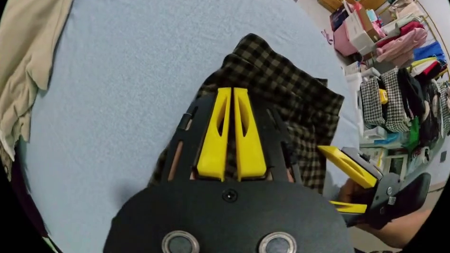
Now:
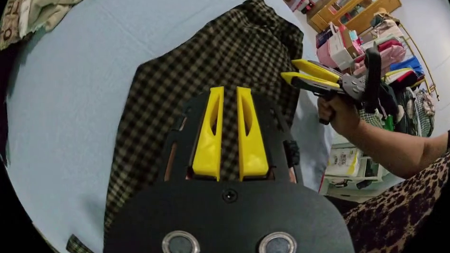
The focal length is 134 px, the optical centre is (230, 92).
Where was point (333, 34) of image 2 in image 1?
[349, 14]
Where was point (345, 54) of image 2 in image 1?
[365, 38]
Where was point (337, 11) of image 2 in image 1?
out of view
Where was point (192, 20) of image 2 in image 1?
[136, 113]
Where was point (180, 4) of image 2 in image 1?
[117, 79]
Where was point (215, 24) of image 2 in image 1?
moved
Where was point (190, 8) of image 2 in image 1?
[131, 84]
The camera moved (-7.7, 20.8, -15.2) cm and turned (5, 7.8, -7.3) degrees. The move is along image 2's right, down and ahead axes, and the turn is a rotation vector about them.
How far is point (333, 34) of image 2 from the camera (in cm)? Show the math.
Same point in image 1: (349, 14)
Lens distortion: too large to triangulate
Depth by eye ≈ 203.1 cm
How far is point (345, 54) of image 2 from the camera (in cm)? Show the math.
Same point in image 1: (365, 38)
Lens distortion: too large to triangulate
Depth by eye ≈ 166.9 cm
